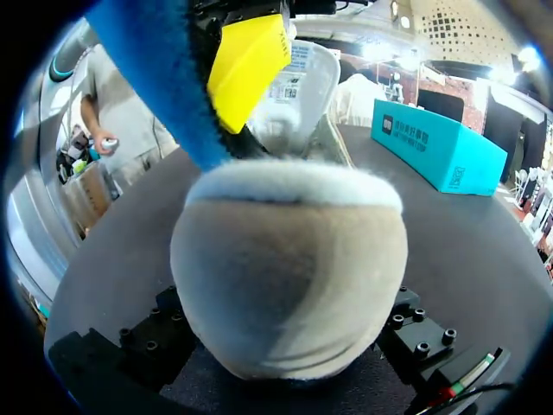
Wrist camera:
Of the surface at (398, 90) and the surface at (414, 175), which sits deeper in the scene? The surface at (398, 90), I'd say.
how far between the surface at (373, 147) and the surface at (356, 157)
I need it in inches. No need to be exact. It comes to 5 in.
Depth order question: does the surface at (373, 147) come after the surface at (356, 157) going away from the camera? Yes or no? yes
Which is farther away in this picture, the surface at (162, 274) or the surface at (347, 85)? The surface at (347, 85) lies farther out.
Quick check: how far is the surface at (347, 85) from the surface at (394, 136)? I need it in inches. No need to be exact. Close to 28 in.
